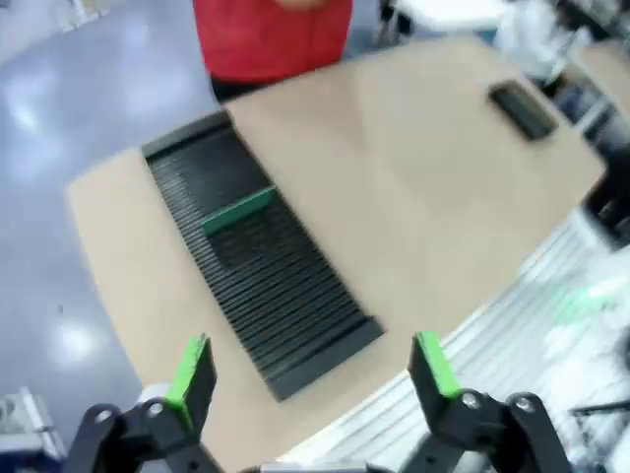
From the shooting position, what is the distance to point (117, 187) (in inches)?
22.85

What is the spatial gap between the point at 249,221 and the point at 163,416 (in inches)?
18.92

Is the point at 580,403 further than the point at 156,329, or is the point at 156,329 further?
the point at 580,403

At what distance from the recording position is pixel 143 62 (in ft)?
6.599

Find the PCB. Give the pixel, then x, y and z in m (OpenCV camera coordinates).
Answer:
(240, 209), at (-0.111, -0.049, 0.528)

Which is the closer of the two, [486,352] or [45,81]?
[486,352]

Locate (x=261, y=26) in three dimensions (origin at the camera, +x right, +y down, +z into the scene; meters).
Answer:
(-0.116, -0.473, 0.679)

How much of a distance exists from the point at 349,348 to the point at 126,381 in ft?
4.056

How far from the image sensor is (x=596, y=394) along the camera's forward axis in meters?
0.627

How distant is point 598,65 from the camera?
1.307m

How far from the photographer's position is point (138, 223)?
554 mm

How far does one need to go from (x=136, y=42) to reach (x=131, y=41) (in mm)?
54

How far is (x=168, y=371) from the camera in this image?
0.467 meters

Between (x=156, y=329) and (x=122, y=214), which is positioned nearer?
(x=156, y=329)

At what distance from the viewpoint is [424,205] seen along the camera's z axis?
62.5 cm

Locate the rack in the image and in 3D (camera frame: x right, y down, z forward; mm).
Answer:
(285, 305), at (-41, 92, 505)

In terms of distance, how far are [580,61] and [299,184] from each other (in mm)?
1726

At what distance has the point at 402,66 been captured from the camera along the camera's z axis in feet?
2.614

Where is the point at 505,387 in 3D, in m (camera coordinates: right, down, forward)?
(0.405, 0.309, 0.636)
